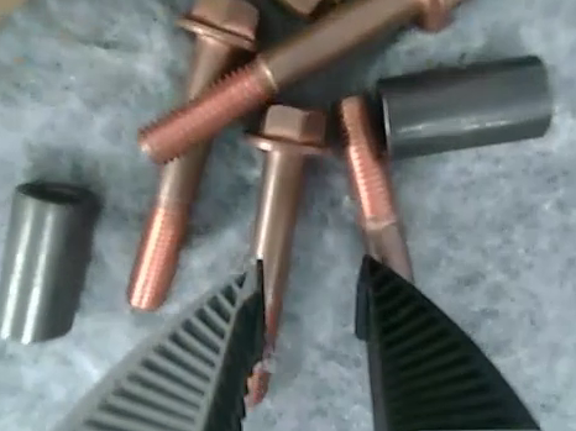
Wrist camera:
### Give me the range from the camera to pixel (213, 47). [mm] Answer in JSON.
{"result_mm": 119}

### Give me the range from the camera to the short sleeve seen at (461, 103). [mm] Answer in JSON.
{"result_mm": 113}

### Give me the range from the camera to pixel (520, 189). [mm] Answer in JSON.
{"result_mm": 129}

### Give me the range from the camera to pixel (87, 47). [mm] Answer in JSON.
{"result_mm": 136}

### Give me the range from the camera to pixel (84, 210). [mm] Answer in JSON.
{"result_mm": 131}

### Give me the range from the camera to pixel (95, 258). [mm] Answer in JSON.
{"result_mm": 144}

